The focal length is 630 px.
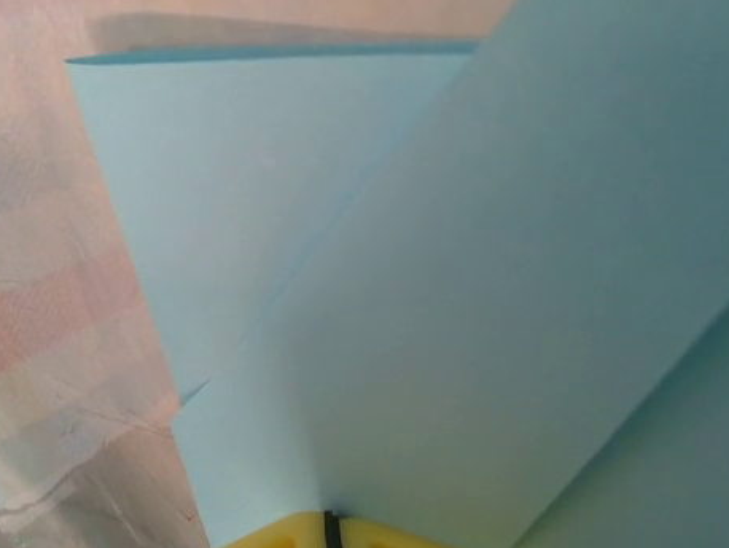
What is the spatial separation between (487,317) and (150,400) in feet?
0.259

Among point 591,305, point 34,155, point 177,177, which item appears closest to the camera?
point 591,305

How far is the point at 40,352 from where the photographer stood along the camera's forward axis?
0.144 metres

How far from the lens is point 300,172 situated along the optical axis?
65mm

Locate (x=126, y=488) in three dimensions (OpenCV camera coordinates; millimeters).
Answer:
(-58, 52, 147)

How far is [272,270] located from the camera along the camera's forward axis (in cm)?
7.4

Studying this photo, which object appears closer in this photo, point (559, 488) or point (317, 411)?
point (559, 488)

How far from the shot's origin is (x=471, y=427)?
6.5 cm

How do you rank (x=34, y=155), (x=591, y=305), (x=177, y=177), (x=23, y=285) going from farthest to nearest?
(x=23, y=285)
(x=34, y=155)
(x=177, y=177)
(x=591, y=305)

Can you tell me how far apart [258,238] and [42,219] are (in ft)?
0.195

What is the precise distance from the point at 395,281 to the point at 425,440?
0.020 meters

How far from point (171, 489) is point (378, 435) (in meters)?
0.072

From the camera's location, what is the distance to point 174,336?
9.7 centimetres

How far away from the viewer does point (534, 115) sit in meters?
0.047

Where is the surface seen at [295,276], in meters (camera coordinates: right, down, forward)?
(-0.008, 0.000, 0.072)

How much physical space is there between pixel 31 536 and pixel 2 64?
9.55 inches

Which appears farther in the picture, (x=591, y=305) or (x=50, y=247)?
(x=50, y=247)

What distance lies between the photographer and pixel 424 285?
0.199ft

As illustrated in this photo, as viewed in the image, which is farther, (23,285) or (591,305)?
(23,285)

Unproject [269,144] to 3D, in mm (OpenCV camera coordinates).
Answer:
(-10, -14, 66)

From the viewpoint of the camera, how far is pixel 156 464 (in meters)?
0.127

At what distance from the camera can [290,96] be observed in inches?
2.42

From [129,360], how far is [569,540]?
82 millimetres
